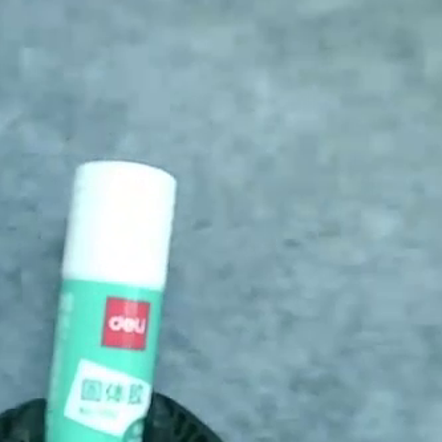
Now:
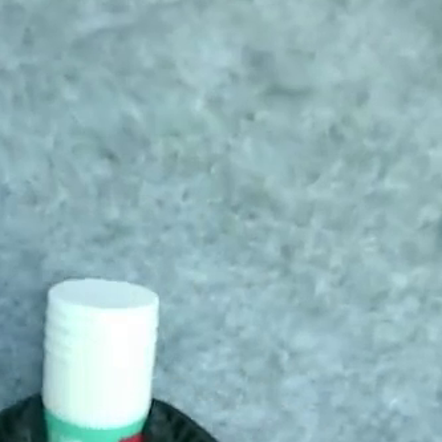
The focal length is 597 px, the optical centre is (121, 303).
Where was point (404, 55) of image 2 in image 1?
out of view
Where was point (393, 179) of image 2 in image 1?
out of view
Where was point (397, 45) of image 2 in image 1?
out of view
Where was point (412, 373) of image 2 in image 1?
out of view
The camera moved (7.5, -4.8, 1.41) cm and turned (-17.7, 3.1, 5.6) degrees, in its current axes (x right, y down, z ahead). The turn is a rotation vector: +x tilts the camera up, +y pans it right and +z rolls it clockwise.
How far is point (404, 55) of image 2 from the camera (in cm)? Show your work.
In image 1: out of view, so can't triangulate
Depth: about 10.1 cm
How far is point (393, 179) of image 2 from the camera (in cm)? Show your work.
In image 1: out of view, so can't triangulate
Depth: about 10.7 cm
